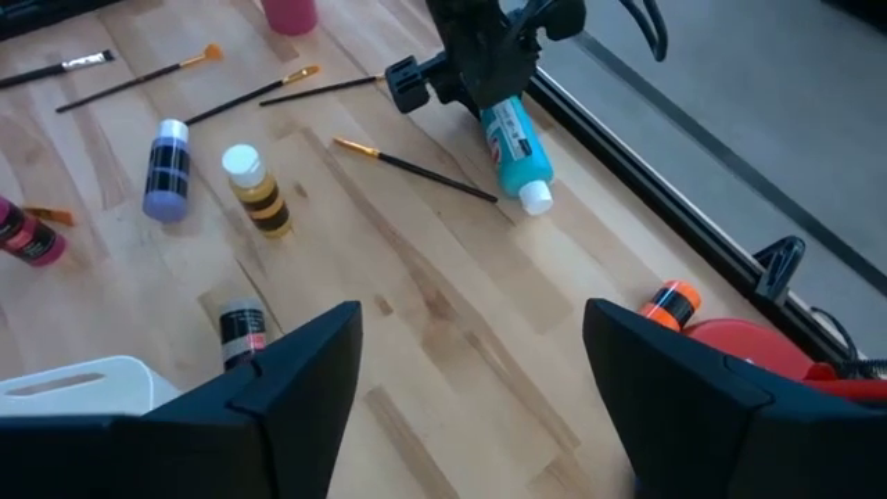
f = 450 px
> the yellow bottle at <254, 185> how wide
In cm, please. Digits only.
3.3
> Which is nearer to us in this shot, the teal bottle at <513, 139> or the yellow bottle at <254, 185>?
yellow bottle
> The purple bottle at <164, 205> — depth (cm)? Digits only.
39.6
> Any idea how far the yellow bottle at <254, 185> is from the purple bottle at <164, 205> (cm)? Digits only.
11.0
